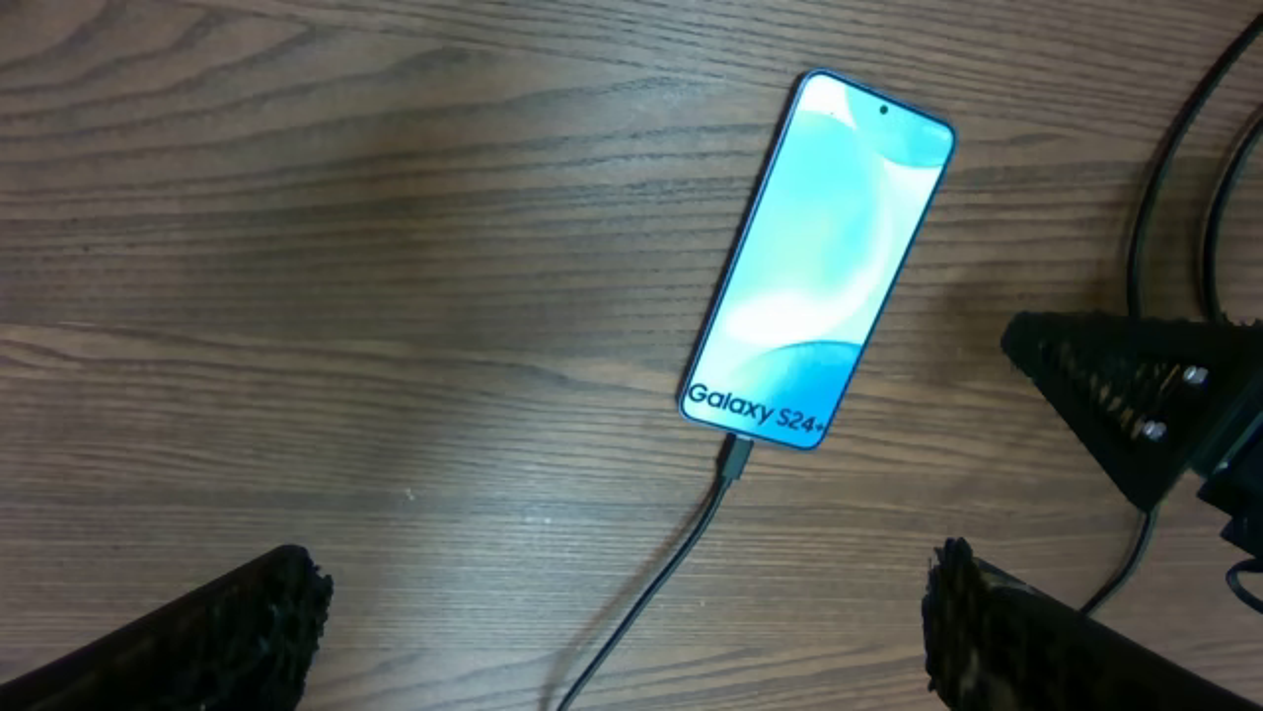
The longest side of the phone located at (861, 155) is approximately 161 millimetres.
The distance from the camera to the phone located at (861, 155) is 274 millimetres.
